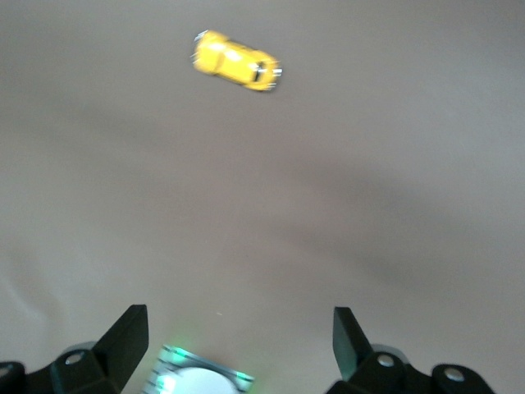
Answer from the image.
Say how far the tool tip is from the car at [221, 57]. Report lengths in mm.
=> around 331 millimetres
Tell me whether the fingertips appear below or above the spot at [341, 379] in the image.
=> above
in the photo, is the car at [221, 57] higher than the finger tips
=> yes
